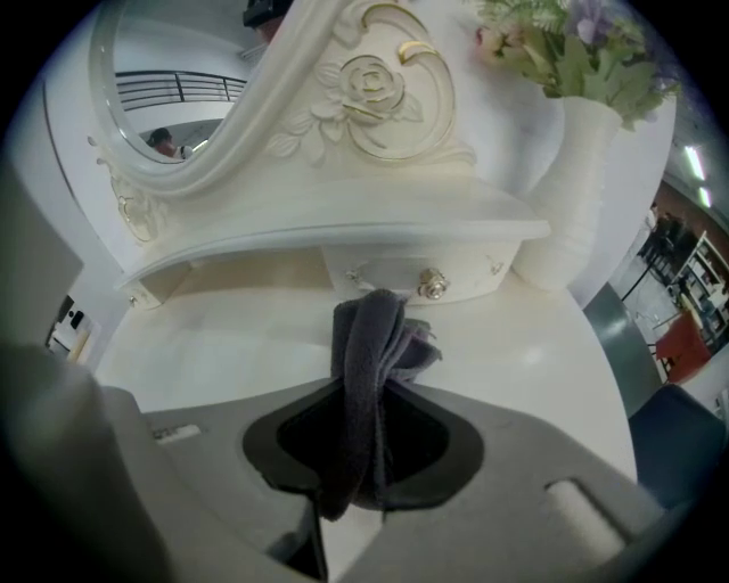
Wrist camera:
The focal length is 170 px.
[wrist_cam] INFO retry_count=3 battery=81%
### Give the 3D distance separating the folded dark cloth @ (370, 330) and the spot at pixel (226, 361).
16.2 cm

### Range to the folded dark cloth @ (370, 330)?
10.6 cm

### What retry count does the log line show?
3 retries

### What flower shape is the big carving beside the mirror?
Rose

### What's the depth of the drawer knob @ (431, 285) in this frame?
12.3 cm

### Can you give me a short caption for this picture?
A gripper holds a dark grey cloth over a white vanity table with a mirror and a vase of flowers.

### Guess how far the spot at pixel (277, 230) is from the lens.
10.8 cm

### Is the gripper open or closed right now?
Closed

